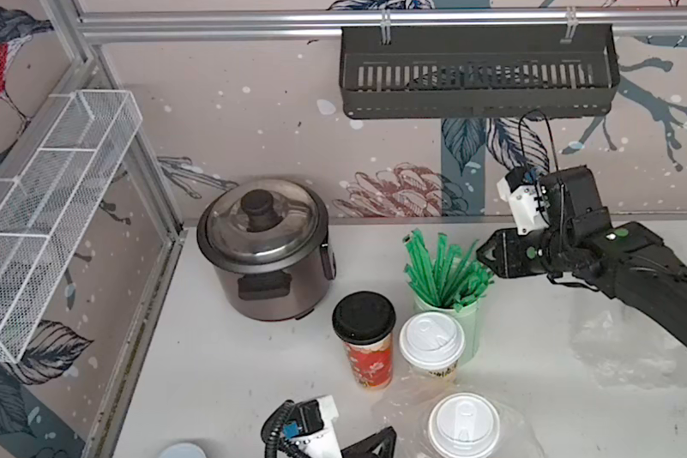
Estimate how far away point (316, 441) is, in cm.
62.6
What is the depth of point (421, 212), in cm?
127.4
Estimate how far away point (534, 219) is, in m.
0.83
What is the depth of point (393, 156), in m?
1.19
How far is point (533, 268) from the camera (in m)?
0.82
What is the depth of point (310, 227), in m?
0.98
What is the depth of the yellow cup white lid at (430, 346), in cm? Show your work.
Edge pixels: (398, 337), (462, 355)
Real size ≈ 8.9 cm
Size in pixels = sqrt((462 - 398)^2 + (355 - 337)^2) = 66 px
Focal length ≈ 620 px
Distance from the camera = focal length * real size / size in pixels = 620 * 8.9 / 66 = 83.6 cm
